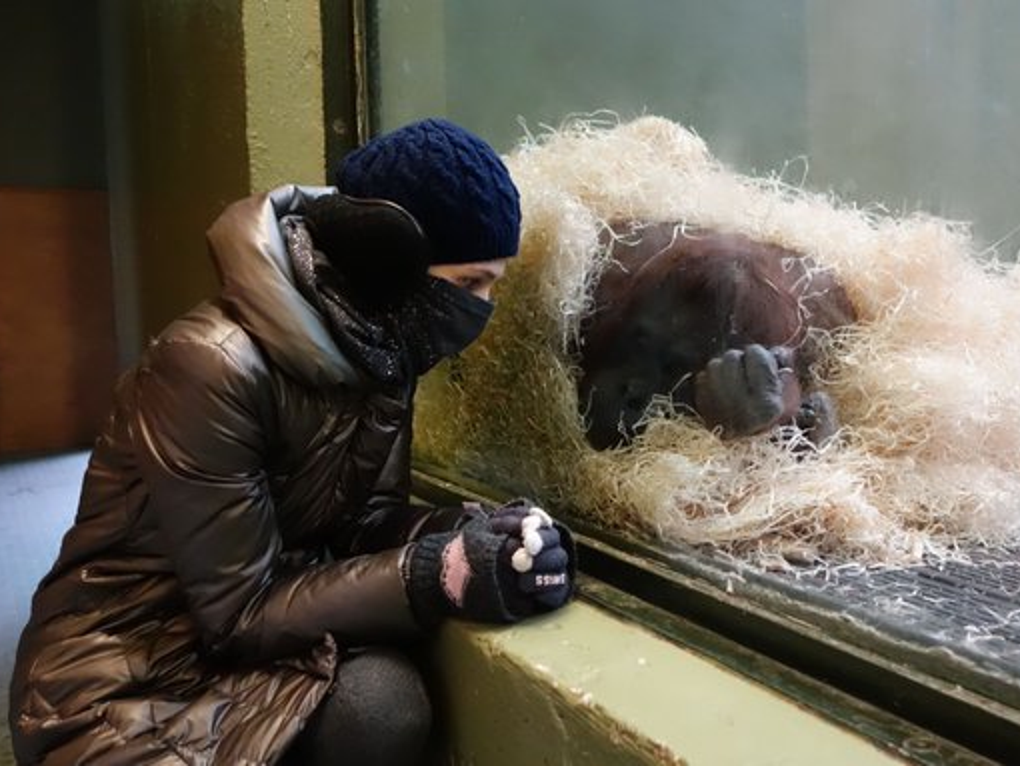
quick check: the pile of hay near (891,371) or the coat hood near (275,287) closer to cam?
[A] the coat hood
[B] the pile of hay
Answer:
A
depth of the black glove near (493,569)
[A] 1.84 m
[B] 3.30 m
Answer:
A
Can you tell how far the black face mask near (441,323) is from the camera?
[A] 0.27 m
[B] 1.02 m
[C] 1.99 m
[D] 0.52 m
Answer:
C
